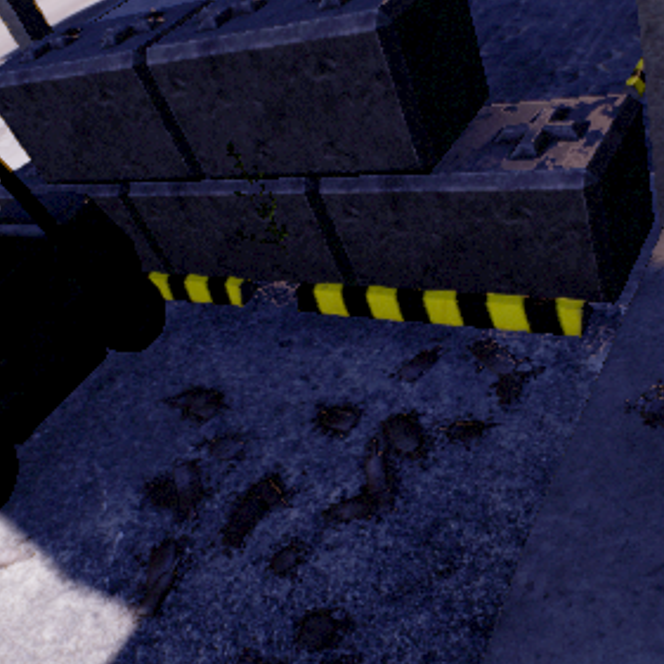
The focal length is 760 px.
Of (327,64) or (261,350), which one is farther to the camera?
(261,350)

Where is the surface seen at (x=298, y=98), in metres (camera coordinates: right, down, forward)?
(-0.18, -1.42, 4.80)

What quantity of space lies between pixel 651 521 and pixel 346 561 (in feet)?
5.15

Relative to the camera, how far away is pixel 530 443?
392 centimetres

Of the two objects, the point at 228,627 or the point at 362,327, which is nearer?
the point at 228,627

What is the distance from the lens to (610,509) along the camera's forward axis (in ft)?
9.82

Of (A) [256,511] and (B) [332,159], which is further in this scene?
(B) [332,159]

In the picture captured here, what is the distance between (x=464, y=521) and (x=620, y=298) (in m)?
1.91

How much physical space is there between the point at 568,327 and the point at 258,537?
7.13 feet

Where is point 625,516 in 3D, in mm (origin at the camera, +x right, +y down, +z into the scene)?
(1204, 759, 2944)

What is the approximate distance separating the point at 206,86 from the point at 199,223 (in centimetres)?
133

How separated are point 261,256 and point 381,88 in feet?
6.74

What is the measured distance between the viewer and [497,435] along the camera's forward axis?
4.05 meters

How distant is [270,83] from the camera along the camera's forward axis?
485 centimetres

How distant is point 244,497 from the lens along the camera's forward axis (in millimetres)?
4435

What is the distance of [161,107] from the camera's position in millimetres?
5589

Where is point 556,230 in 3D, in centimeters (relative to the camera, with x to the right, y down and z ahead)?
(134, -59, 441)

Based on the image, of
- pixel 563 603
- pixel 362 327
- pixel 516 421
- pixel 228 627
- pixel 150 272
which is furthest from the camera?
pixel 150 272

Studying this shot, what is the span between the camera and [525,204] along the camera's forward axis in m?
4.41

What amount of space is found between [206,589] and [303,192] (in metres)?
2.73

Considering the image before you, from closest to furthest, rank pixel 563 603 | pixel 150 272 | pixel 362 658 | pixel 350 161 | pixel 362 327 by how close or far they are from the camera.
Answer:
pixel 563 603, pixel 362 658, pixel 350 161, pixel 362 327, pixel 150 272

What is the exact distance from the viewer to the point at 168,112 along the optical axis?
5.61 metres

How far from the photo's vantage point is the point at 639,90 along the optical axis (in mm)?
8118
